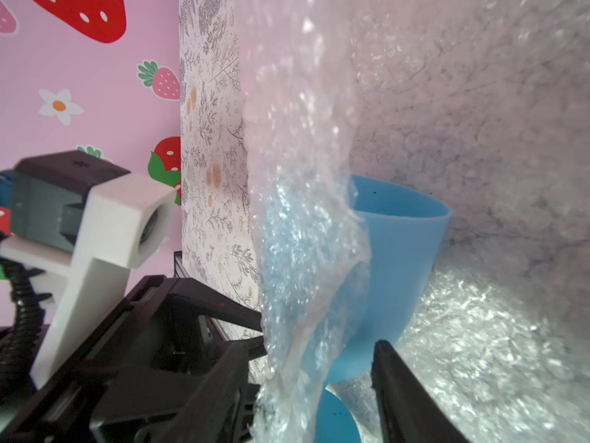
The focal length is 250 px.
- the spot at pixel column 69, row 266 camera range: 10.4 cm
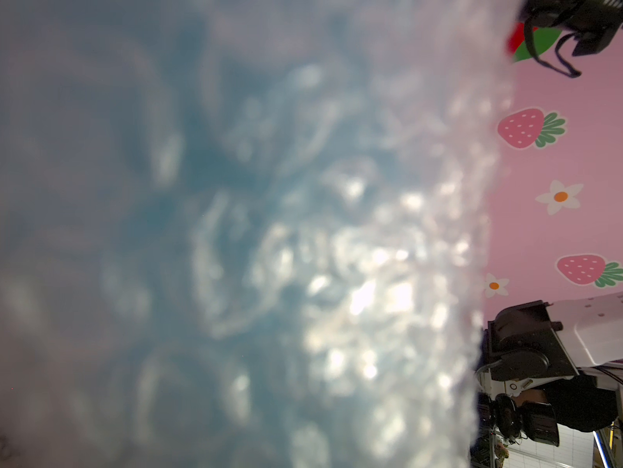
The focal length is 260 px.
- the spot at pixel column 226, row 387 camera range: 9.1 cm
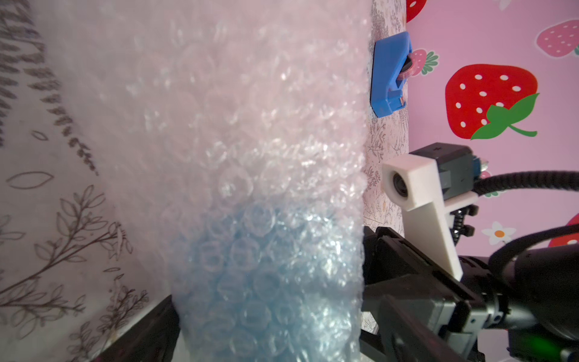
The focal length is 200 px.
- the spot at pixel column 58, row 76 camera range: 7.4 cm
